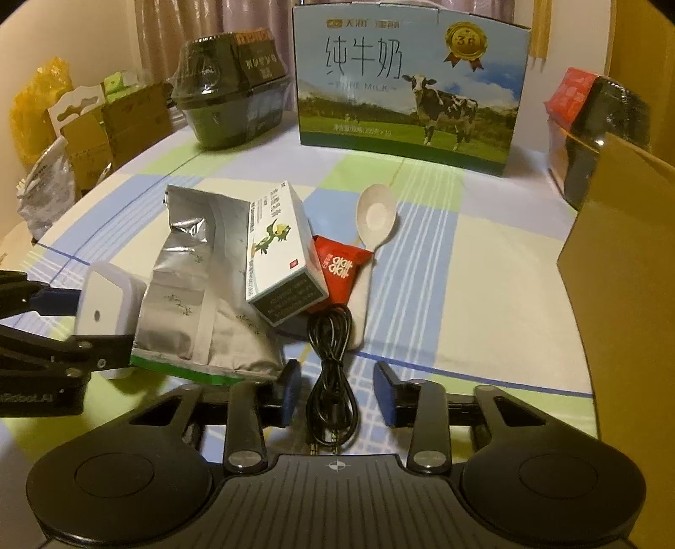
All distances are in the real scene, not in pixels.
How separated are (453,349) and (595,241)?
5.19 inches

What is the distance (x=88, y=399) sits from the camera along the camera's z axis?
14.8 centimetres

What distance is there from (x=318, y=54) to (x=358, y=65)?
0.164 feet

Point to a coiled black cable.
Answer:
[331,351]

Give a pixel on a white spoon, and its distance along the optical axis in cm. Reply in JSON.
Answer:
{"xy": [376, 220], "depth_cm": 25.0}

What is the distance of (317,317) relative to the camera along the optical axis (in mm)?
181

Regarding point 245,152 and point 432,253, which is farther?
point 245,152

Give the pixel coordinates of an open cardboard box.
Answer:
(625, 270)

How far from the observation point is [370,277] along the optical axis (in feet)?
0.711

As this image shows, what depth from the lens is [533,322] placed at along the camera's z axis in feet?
0.616

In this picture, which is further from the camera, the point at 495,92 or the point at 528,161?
the point at 528,161

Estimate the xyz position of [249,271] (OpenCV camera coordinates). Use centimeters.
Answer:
(-4.9, -1.2, 17.5)

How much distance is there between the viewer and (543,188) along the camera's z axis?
1.063 feet

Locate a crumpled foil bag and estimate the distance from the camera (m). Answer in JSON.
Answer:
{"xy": [198, 304], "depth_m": 0.149}

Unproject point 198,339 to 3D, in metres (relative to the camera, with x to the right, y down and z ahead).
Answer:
(-0.067, 0.023, 0.142)

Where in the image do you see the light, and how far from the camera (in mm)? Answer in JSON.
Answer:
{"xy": [106, 304], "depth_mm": 147}

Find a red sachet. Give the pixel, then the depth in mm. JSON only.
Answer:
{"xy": [338, 266], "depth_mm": 200}

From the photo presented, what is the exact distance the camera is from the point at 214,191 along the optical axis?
12.34 inches

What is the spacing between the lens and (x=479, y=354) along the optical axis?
0.174 metres

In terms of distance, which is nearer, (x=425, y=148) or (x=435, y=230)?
(x=435, y=230)

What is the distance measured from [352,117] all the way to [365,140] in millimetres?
34

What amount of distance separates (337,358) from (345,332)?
17 millimetres

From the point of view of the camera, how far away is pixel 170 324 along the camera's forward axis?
0.447 ft
